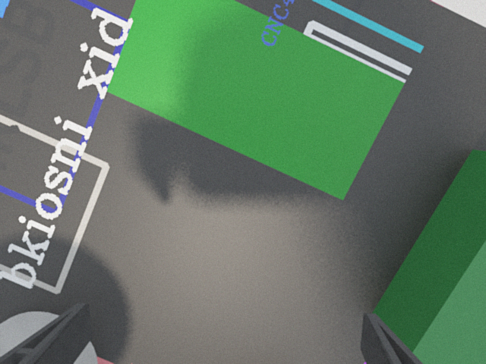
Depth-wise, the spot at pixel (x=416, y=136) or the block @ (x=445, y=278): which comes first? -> the block @ (x=445, y=278)
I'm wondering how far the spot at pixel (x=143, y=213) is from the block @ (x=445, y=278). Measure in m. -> around 0.132 meters
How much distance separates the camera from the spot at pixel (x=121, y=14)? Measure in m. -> around 0.154 meters
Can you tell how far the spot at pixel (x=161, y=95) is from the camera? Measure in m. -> around 0.159 meters
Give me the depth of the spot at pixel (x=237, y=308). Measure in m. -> around 0.176 meters
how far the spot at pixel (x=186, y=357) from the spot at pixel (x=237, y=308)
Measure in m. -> around 0.038 meters
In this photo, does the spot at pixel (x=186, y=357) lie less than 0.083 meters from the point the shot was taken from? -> no
